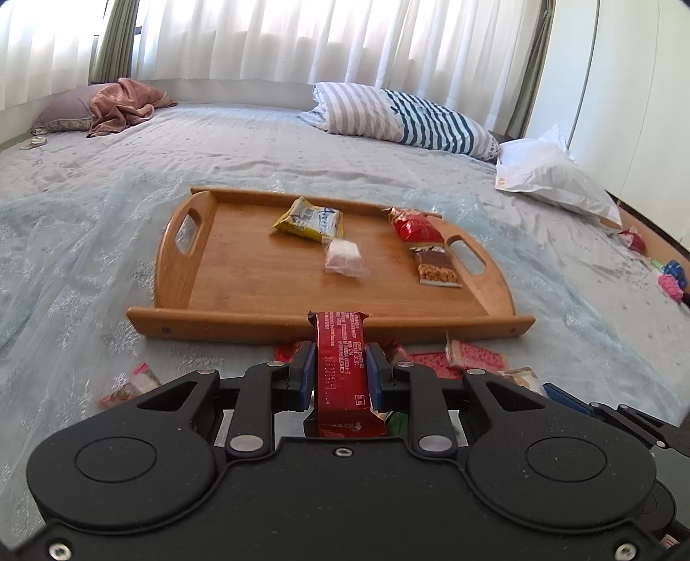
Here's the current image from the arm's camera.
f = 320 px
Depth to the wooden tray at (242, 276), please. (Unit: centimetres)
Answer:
29.2 cm.
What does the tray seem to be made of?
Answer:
Wood
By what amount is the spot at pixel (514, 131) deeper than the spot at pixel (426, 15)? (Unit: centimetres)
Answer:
40.5 cm.
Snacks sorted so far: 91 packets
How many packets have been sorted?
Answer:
So far, 91 packets have been sorted.
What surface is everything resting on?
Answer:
Everything is resting on a bed with a clear plastic sheet over part of it.
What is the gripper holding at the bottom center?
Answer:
A red packaged item
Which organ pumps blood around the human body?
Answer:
The heart
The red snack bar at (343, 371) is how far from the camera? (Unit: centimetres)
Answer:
13.5 cm.
